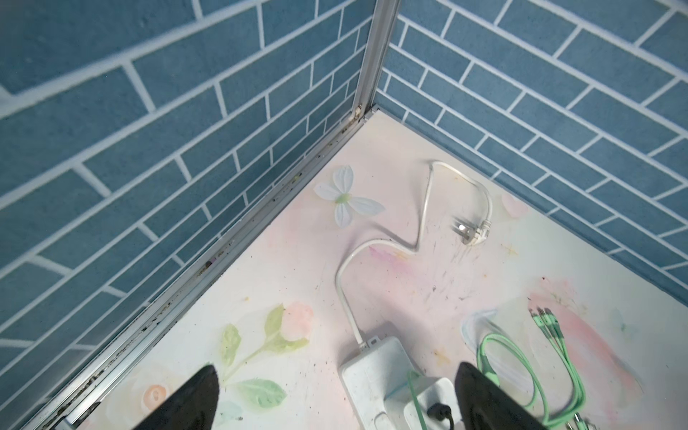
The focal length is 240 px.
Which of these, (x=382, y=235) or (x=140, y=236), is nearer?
(x=140, y=236)

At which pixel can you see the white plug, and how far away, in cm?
(428,402), 21.2 cm

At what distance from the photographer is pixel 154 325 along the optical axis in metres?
0.301

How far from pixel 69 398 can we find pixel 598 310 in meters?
0.733

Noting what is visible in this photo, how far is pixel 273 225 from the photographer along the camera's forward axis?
1.177 feet

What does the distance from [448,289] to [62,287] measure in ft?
1.423

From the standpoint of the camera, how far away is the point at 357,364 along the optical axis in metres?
0.277

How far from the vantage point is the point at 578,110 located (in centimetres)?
35.9

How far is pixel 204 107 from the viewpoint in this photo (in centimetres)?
22.9

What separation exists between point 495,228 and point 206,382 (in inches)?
18.62

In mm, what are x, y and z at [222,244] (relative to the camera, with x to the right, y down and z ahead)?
(-179, 14, 386)

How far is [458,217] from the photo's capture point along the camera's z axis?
1.372 ft

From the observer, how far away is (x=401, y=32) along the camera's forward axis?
0.425 metres

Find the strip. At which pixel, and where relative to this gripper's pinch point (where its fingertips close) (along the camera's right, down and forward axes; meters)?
(372, 364), offset (0.044, 0.089, 0.183)

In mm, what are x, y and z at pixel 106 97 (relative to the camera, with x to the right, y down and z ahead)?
(-152, -86, 161)

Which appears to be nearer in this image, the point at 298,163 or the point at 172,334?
the point at 172,334

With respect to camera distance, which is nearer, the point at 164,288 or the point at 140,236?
the point at 140,236

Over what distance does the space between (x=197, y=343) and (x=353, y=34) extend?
0.467 meters

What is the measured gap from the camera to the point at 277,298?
0.317 m
